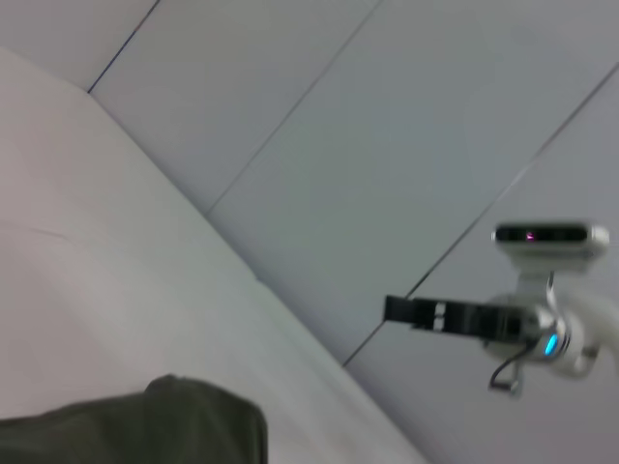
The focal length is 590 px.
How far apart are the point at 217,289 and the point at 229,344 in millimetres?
141

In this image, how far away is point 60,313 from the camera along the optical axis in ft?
1.570

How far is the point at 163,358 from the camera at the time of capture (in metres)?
0.541

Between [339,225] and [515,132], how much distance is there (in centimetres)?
31.9

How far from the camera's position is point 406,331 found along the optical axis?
952mm

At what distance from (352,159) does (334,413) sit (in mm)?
455

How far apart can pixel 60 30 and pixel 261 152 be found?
0.436 m

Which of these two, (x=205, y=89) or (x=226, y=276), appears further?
(x=205, y=89)

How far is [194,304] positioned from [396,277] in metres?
0.387

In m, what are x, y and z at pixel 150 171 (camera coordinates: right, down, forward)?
(-0.279, -0.118, 1.083)

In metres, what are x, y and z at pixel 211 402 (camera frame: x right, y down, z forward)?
(-0.061, 0.111, 0.394)

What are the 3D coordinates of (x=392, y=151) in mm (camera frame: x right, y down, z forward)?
(152, -144, 1004)

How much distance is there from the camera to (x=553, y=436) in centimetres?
85.6

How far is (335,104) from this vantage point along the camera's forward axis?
105.6cm

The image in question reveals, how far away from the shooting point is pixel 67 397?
0.398 meters

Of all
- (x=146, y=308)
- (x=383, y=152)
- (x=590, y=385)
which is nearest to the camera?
(x=146, y=308)

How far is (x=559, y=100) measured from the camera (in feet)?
3.005

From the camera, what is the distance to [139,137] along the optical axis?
1193 millimetres

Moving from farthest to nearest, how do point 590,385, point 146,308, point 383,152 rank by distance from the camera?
point 383,152, point 590,385, point 146,308

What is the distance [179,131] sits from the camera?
3.821ft

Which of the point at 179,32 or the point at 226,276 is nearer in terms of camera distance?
the point at 226,276

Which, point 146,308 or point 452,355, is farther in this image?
point 452,355

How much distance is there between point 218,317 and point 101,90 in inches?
28.28
